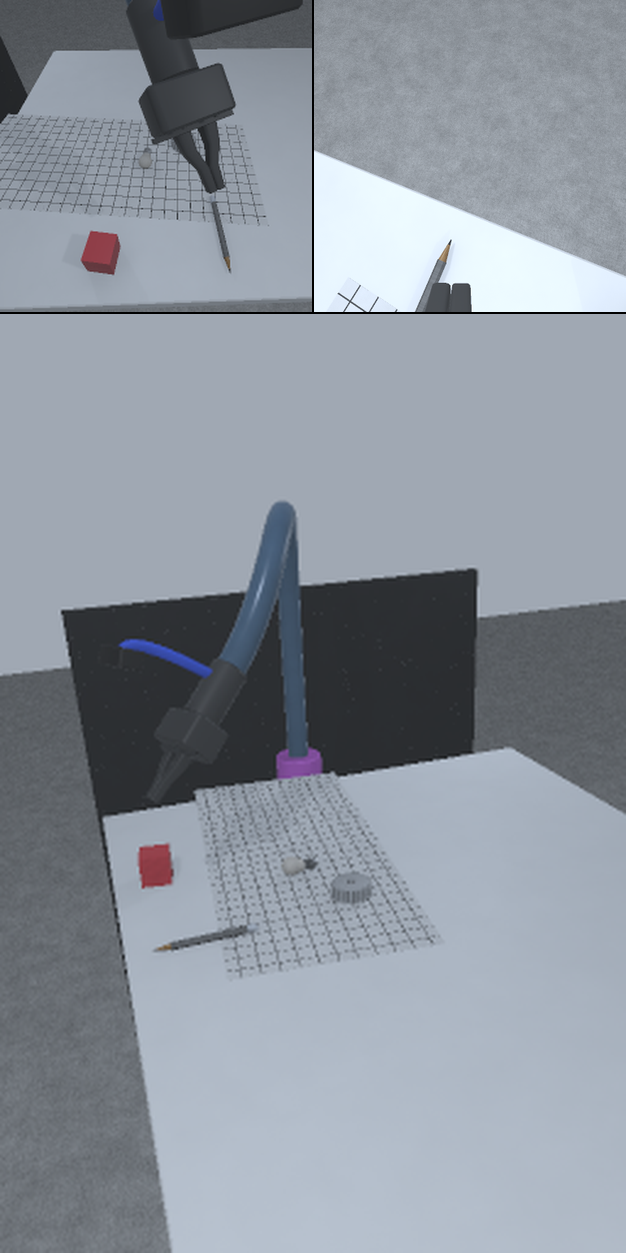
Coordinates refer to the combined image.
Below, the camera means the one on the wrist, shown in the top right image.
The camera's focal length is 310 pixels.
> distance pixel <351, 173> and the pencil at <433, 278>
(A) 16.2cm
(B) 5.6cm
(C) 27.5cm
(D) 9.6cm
A
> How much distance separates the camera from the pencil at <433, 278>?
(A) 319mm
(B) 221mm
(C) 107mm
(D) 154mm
A
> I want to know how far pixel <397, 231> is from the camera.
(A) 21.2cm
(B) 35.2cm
B
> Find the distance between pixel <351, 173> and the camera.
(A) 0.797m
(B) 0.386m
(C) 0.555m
B
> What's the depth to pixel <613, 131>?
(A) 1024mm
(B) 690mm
A
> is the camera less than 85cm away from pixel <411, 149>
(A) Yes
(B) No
B
